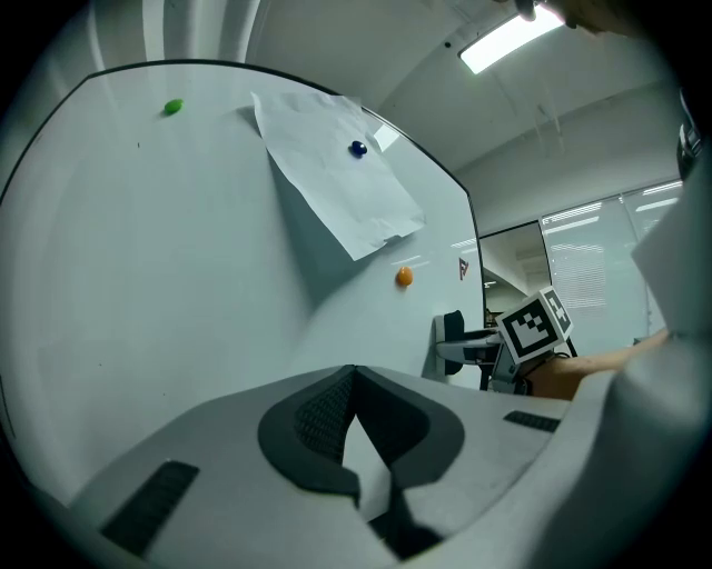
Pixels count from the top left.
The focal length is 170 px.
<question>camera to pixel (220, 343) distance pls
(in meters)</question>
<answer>About 0.126 meters.</answer>
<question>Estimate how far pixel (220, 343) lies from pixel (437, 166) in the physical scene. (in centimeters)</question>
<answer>About 61.3 centimeters.</answer>
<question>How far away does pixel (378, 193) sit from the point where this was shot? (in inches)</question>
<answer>About 9.6 inches.</answer>
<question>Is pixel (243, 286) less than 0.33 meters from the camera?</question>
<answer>Yes.</answer>
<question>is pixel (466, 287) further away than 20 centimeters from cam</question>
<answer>Yes.</answer>
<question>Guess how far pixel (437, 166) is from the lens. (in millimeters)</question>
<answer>About 406 millimeters.</answer>
